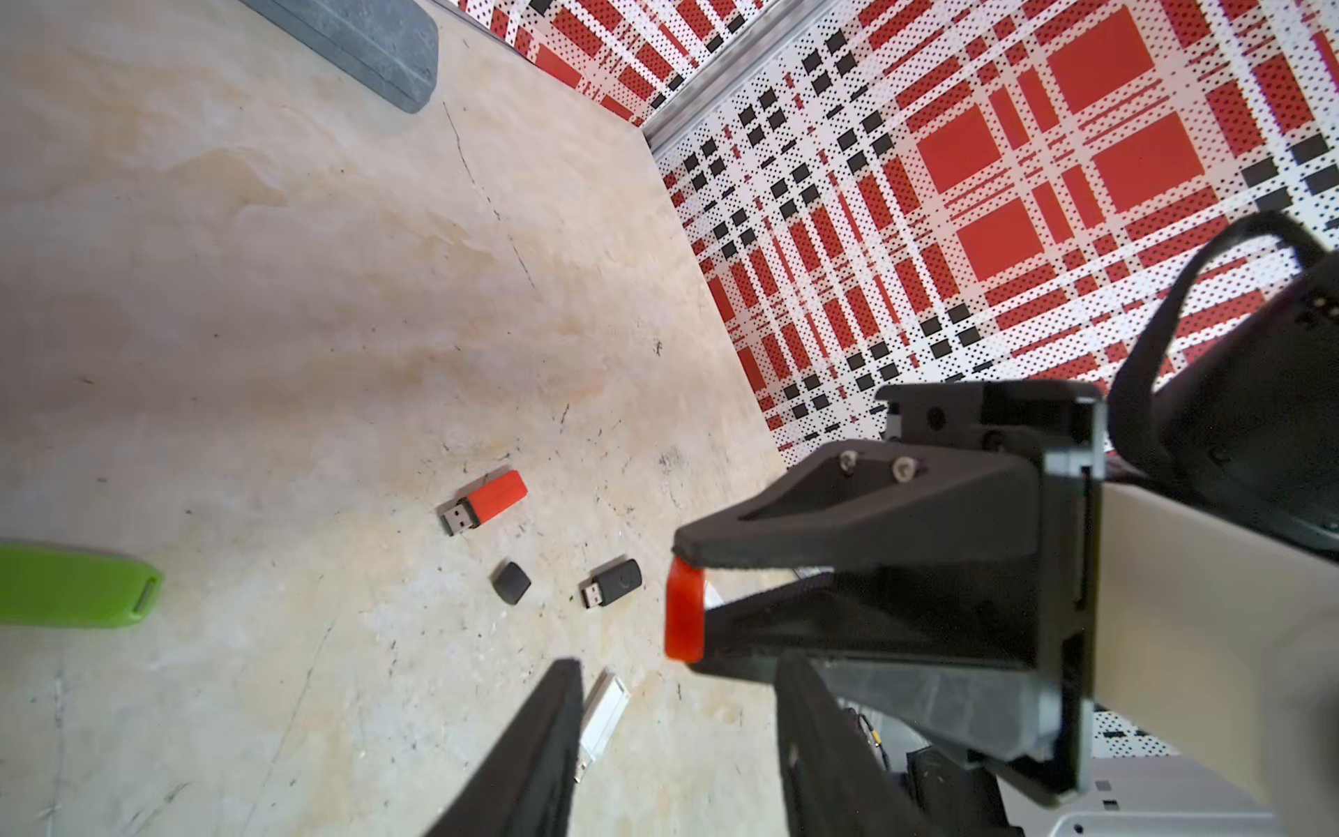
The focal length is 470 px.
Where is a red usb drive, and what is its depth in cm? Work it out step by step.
Position in the image: (499, 495)
Endpoints: (445, 526), (522, 481)
Size in the image = sqrt((522 - 445)^2 + (526 - 481)^2) = 89 px
Real size: about 4.9 cm
Depth = focal length * real size / size in the image = 470 * 4.9 / 89 = 25.9 cm
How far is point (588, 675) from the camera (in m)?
0.28
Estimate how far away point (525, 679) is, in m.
0.25
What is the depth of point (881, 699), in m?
0.11
